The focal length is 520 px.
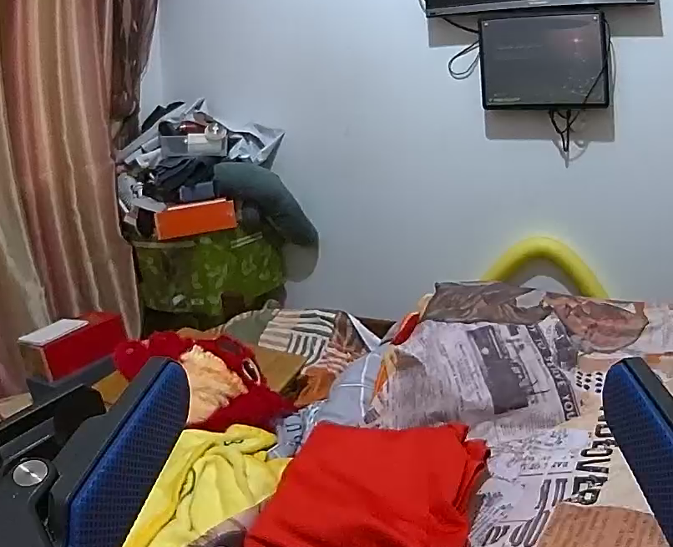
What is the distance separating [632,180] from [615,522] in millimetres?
1235

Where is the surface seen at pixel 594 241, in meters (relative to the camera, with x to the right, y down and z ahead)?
(0.814, -0.089, 1.476)

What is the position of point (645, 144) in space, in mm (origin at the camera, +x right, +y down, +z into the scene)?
(923, -375, 1299)

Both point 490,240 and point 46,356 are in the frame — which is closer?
point 46,356

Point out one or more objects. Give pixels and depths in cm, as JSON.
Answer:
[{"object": "yellow cloth", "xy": [190, 480], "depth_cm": 58.3}, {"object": "folded red garment", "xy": [373, 505], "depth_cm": 53.2}]

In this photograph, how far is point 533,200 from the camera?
5.066 feet

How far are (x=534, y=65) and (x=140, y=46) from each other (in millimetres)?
1702

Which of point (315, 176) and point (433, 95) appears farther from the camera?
point (315, 176)

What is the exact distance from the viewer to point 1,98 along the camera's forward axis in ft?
4.848

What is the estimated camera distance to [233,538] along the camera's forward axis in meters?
0.502

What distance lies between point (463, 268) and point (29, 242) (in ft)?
5.165

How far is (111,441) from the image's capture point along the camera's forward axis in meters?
0.094

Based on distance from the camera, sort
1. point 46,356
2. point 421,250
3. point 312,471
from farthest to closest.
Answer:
point 421,250
point 46,356
point 312,471

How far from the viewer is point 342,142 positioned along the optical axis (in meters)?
1.841

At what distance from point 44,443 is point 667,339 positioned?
91.5 centimetres

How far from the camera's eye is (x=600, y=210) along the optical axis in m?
1.436

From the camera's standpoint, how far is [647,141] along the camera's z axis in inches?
50.94

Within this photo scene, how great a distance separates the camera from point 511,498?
0.559m
